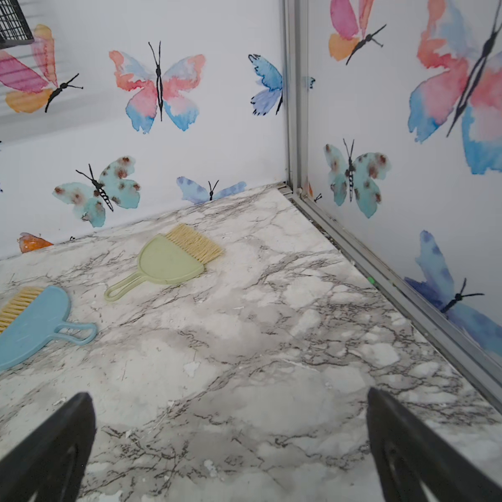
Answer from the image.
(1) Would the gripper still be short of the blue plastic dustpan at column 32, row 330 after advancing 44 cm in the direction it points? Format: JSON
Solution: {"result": false}
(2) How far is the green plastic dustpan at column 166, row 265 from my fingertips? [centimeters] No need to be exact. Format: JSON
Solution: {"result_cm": 31}
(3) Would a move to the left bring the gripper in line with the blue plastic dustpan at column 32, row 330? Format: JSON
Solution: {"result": true}
